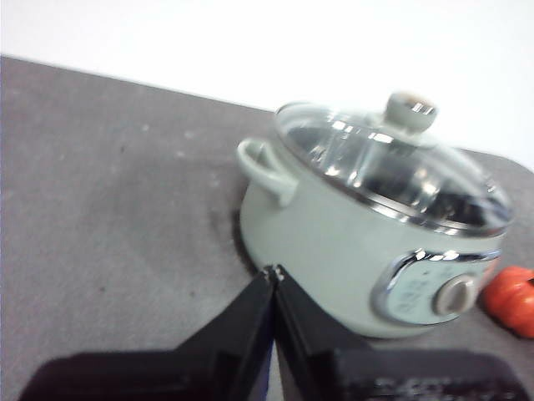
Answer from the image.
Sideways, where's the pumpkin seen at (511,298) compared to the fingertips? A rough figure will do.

Right by 26 centimeters

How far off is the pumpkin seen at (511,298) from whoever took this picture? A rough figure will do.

42 centimeters

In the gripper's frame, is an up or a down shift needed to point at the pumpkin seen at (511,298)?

Down

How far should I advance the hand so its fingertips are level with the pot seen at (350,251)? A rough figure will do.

15 centimeters

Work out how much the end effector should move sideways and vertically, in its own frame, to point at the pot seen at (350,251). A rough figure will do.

Right by 6 centimeters and down by 7 centimeters

